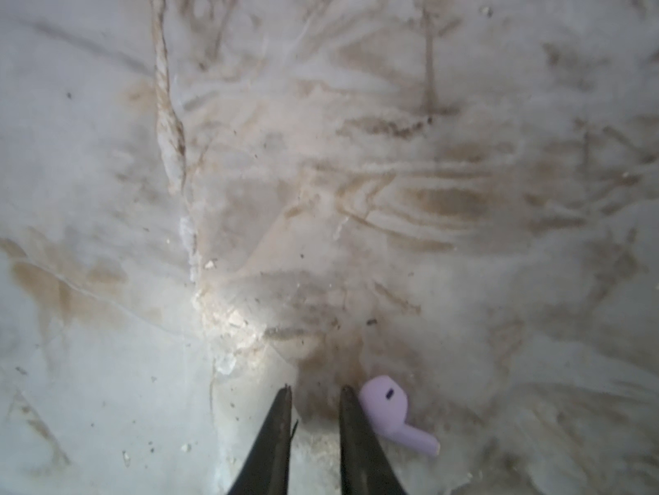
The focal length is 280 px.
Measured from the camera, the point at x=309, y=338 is 10 cm away.
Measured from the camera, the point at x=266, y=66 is 10 cm away.
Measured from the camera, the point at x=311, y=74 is 10 cm away.
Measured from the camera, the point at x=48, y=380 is 11 cm away.
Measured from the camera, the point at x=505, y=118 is 10 cm away.
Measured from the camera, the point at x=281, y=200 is 10 cm away.
